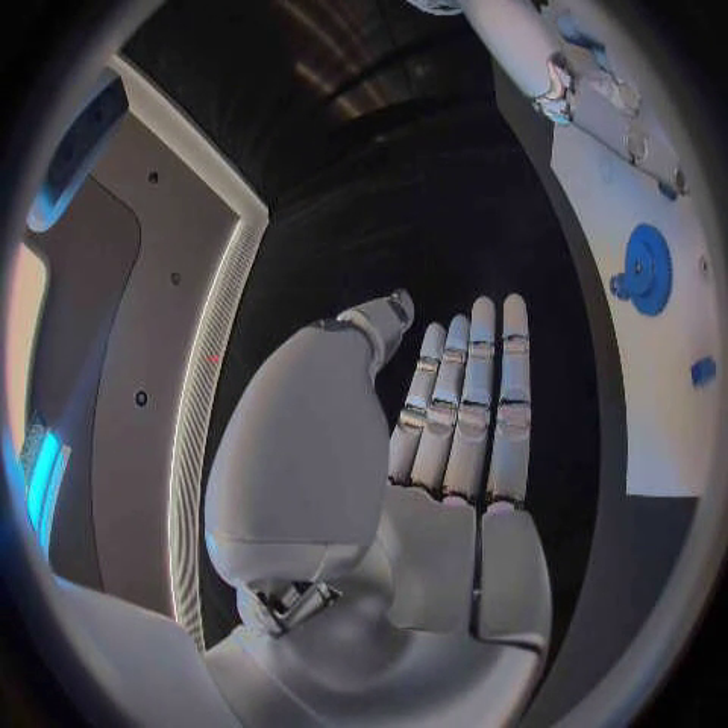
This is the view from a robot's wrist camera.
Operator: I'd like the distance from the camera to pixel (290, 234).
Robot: Approx. 116.4 cm
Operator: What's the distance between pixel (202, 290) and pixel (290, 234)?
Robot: Approx. 69.5 cm
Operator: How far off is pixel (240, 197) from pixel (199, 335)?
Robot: Approx. 87.5 cm
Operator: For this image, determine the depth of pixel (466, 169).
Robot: Approx. 69.9 cm
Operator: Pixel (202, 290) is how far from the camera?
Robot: Approx. 110.8 cm
